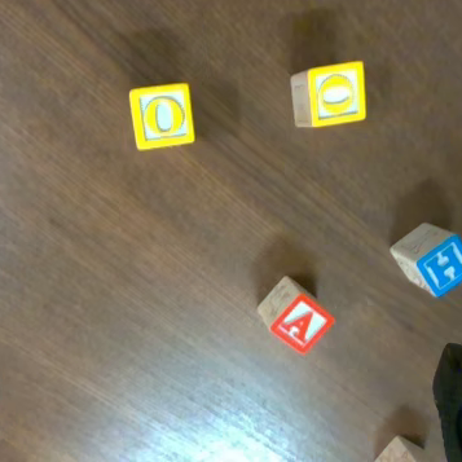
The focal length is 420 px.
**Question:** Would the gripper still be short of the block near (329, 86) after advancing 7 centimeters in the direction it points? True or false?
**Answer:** true

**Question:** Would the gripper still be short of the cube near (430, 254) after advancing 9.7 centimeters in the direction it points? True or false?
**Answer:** true

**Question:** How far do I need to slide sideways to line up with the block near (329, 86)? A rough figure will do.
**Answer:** 0.07 meters to the right

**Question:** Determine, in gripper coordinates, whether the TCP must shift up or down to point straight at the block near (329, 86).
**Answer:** up

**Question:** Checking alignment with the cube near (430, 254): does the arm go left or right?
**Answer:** right

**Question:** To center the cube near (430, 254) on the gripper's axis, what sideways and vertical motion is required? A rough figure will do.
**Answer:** 0.14 meters to the right, then 0.05 meters down

